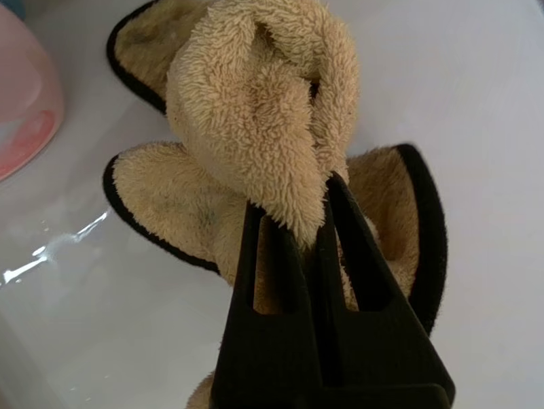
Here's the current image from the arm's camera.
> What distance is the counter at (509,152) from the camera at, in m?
0.261 meters.
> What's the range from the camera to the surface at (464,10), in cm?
25.5 centimeters.
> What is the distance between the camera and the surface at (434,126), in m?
0.255 meters.
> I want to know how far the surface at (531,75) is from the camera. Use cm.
26.0 centimeters.
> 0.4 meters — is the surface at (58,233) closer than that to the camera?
Yep.
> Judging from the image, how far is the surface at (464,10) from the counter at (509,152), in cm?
8.8 centimeters.
